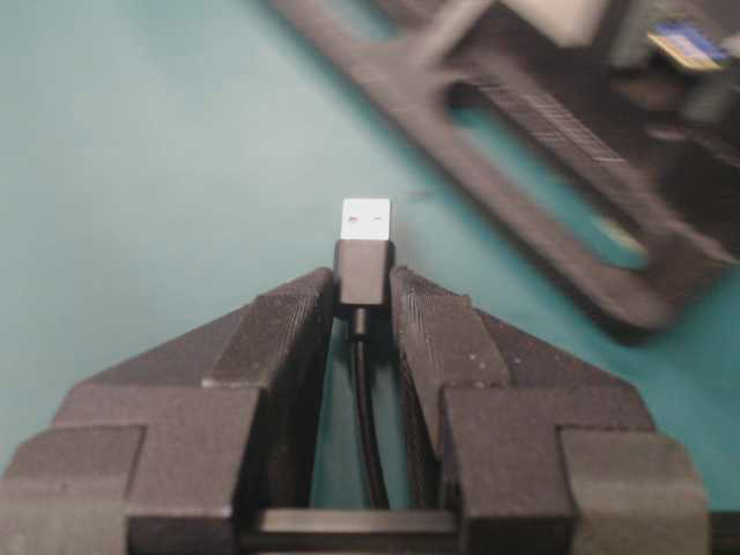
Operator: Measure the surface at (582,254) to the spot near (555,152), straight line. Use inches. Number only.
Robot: 1.4
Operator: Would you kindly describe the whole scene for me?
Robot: Two dark gripper fingers reach in from the bottom of the view, with a black USB cable's plug between their tips, above a teal surface. At the upper right is a blurry dark frame with long slots, with some equipment on it that is hard to make out.
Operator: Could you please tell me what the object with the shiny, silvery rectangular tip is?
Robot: A USB cable's plug end.
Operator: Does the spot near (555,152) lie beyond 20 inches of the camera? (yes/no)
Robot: No
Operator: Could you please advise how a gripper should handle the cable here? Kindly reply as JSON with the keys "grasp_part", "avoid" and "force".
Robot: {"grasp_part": "the sides of the black plug housing", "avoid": "squeezing the metal tip or pulling on the thin cord", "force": "gentle but firm"}
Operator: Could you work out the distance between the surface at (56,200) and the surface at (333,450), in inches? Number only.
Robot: 3.8
